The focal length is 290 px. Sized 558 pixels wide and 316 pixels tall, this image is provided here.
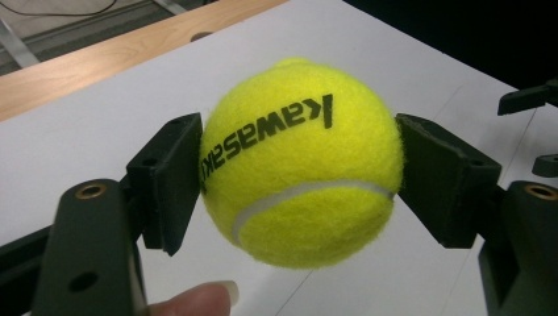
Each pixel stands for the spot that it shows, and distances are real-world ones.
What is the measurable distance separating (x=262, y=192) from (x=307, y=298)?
0.16 metres

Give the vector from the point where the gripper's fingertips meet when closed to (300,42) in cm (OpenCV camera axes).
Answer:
(2.7, -16.2, 30.5)

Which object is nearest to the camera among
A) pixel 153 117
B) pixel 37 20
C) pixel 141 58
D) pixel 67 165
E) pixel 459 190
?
pixel 459 190

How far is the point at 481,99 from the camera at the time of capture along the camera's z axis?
1.273 feet

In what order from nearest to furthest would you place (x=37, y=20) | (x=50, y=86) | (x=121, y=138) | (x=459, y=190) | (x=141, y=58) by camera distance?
(x=459, y=190) < (x=121, y=138) < (x=50, y=86) < (x=141, y=58) < (x=37, y=20)

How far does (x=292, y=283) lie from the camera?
0.21 m

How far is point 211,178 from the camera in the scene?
0.302ft

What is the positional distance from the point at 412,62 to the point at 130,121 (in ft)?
1.27

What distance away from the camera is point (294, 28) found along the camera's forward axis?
0.44 metres

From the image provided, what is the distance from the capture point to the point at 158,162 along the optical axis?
77 millimetres

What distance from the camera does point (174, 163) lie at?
8.2 centimetres

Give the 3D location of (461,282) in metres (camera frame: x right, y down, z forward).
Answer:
(0.149, 0.102, 0.232)

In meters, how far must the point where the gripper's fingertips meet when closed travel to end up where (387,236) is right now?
0.18

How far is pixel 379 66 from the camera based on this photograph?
403mm

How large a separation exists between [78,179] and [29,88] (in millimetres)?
174

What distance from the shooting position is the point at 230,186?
0.09 metres

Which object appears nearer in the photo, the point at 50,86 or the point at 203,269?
the point at 203,269

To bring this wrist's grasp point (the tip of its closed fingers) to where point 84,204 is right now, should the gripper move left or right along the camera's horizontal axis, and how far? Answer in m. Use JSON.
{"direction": "left", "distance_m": 0.051}

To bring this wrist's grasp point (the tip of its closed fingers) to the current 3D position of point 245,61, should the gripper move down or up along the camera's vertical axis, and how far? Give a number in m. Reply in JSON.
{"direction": "up", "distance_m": 0.121}

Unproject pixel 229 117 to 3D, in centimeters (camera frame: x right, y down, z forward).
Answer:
(-1.6, -1.3, 9.0)

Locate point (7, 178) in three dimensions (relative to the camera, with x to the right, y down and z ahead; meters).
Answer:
(-0.226, 0.017, 0.236)

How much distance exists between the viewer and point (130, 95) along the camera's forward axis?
31.0 cm

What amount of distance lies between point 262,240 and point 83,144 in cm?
25.5

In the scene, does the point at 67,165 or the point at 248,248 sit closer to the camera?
the point at 248,248

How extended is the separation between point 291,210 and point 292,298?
15.5 cm

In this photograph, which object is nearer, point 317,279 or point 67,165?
point 317,279

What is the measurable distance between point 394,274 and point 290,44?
0.32 m
